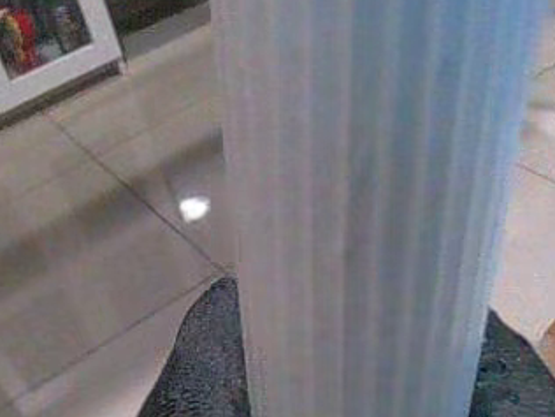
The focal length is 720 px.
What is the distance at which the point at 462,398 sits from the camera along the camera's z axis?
0.06 meters

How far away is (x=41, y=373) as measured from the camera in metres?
1.09

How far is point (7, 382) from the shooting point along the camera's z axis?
1093 millimetres

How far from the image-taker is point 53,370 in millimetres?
1096

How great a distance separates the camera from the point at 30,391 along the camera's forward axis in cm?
107.1

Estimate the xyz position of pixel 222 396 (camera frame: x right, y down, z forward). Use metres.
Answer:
(-0.005, 0.018, 0.068)

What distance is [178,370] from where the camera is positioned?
0.07 meters

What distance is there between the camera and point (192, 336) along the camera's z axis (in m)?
0.08

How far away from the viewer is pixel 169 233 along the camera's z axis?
1307 mm

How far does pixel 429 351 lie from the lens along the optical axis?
0.186ft

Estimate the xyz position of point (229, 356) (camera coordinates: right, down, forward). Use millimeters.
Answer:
(-5, 15, 71)

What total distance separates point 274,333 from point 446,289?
0.01m

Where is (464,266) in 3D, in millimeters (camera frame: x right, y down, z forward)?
(14, 5, 55)
